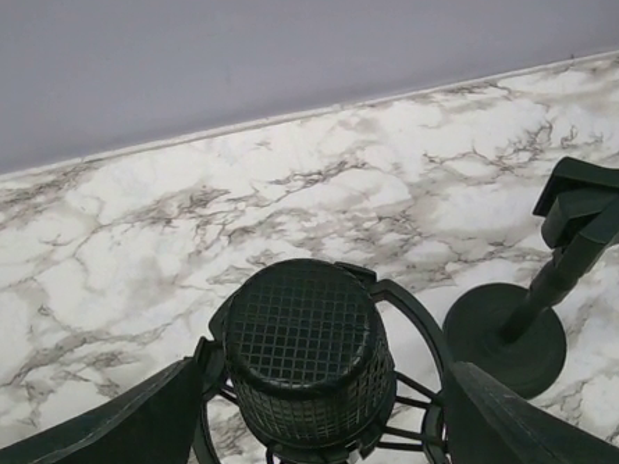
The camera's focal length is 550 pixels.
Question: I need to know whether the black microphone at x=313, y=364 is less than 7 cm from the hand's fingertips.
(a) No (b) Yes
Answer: (b)

